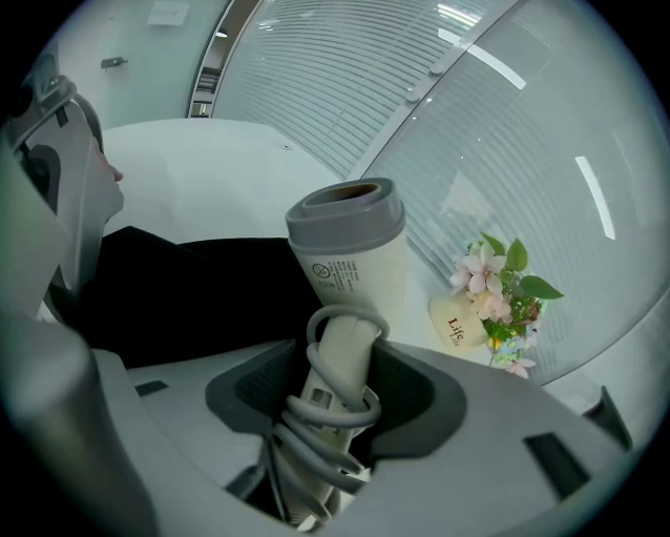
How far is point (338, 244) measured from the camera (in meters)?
0.07

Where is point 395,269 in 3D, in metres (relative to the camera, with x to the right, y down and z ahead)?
(0.032, 0.001, 0.081)

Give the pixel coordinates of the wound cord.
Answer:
(330,409)

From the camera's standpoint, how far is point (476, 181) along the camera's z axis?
25.9cm

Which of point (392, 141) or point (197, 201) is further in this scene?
point (392, 141)

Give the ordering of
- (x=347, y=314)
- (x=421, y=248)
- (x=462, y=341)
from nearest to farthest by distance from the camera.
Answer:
1. (x=347, y=314)
2. (x=462, y=341)
3. (x=421, y=248)

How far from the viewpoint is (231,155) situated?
0.23 meters

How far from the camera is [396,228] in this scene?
0.223ft

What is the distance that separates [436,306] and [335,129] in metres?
0.51

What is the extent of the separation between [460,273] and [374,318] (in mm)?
212

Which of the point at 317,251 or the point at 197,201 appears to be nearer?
the point at 317,251

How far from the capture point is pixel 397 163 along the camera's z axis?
335 millimetres

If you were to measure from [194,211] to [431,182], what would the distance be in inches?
17.80

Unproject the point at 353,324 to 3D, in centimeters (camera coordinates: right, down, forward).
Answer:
(1.1, 3.2, 8.9)

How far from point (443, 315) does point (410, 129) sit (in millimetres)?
416

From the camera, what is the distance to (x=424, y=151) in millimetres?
291

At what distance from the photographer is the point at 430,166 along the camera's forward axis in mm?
301

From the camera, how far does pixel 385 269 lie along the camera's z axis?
0.255 ft
